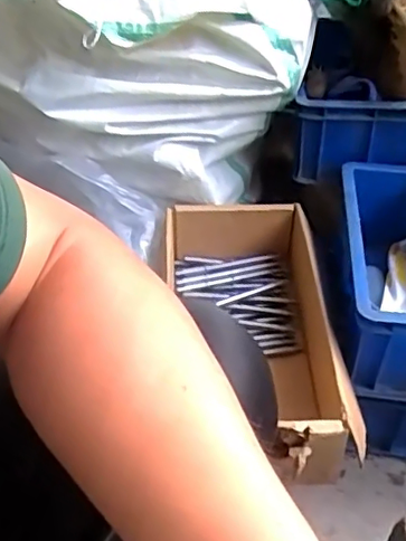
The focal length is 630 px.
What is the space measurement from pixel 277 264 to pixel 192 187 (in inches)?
6.76

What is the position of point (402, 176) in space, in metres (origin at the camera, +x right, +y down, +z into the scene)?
(0.277, -0.133, 0.883)

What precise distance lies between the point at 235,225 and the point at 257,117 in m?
0.162

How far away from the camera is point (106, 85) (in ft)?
2.687

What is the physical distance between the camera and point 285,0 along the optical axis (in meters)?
0.826

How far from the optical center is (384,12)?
77.9 centimetres

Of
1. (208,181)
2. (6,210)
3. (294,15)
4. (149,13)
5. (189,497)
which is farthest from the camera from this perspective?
(208,181)

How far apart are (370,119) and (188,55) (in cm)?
26.3

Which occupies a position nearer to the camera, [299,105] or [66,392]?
[66,392]

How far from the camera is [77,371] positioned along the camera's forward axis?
321 millimetres

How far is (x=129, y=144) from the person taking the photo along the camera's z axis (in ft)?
2.867

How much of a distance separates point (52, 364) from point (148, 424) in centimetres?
7.0

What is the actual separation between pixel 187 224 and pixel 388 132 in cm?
31.6

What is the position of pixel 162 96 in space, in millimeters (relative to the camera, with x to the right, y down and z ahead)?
(-55, -238, 836)

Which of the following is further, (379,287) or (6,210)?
(379,287)

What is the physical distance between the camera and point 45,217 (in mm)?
356

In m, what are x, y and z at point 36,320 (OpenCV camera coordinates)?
(-0.090, 0.027, 0.339)

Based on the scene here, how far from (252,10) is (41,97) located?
30.6 centimetres

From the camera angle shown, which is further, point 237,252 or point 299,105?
point 237,252

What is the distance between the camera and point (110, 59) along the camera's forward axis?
0.860 m

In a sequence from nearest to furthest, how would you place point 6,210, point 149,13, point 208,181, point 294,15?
1. point 6,210
2. point 149,13
3. point 294,15
4. point 208,181

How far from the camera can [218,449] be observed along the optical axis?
0.287m

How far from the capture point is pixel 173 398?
0.988 ft
